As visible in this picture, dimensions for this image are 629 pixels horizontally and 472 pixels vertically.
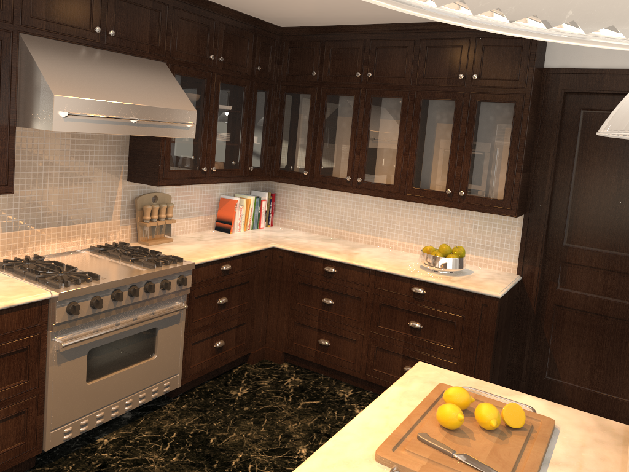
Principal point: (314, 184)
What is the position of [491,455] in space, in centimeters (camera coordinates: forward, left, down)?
(149, -49, 74)

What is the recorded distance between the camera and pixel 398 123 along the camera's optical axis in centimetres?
390

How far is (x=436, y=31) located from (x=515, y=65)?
1.95 feet

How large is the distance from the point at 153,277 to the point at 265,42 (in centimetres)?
210

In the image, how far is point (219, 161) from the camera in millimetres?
3975

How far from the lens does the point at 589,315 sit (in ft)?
12.0

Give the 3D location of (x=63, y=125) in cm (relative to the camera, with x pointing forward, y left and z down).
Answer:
(256, 118, -28)

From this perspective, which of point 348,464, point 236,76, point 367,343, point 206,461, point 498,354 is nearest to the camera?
point 348,464

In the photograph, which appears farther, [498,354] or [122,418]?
[498,354]

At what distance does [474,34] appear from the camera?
359 centimetres

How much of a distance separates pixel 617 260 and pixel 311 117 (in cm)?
237

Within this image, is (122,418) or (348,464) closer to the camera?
(348,464)

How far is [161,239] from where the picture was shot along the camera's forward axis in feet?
12.5

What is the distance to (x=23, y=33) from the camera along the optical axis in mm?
2650

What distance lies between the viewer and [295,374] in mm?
3976

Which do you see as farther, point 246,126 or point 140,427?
point 246,126

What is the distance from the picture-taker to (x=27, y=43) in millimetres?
2611

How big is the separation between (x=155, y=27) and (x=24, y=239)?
147cm

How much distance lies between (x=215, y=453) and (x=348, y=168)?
213 centimetres

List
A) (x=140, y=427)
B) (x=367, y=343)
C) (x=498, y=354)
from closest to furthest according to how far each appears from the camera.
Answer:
(x=140, y=427) → (x=498, y=354) → (x=367, y=343)

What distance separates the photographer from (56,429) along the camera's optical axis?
8.86 ft

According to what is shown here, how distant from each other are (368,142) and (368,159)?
0.13 metres

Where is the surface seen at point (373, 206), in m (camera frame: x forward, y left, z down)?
(4.35, -0.48, 0.17)
